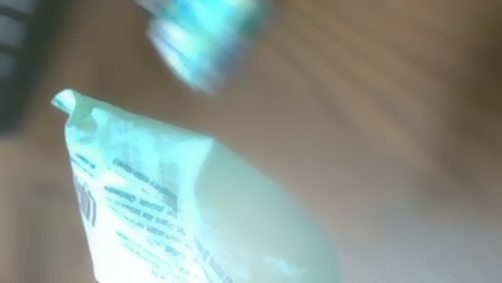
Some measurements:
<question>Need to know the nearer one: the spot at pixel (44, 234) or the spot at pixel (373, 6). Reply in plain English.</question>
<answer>Closer: the spot at pixel (373, 6)</answer>
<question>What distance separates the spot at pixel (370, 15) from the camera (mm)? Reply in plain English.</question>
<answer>262 millimeters or so.</answer>
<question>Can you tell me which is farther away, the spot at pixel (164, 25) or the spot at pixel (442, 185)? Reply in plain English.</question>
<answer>The spot at pixel (164, 25) is the farther one.</answer>
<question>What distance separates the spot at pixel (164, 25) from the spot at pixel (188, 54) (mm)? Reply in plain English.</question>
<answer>About 38 millimeters apart.</answer>
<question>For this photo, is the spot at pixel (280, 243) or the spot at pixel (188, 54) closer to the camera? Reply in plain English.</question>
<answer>The spot at pixel (280, 243) is closer to the camera.</answer>
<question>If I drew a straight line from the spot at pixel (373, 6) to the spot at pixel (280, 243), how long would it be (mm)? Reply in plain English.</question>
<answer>Close to 204 millimeters.</answer>
